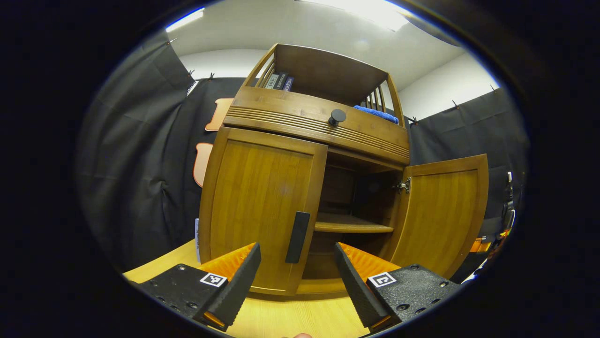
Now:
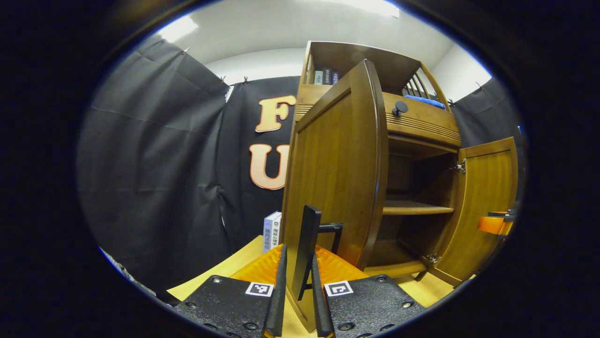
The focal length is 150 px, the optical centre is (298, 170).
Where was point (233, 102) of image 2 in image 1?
[192, 97]
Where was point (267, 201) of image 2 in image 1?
hidden
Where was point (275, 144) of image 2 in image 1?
hidden
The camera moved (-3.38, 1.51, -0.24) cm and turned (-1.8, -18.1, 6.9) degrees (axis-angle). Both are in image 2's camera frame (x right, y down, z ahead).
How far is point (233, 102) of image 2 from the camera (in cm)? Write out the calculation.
In image 1: (192, 97)
Lens distortion: too large to triangulate
Depth ≈ 47.0 cm
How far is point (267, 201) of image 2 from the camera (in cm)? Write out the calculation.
In image 1: hidden, so can't triangulate
Depth ≈ 43.6 cm
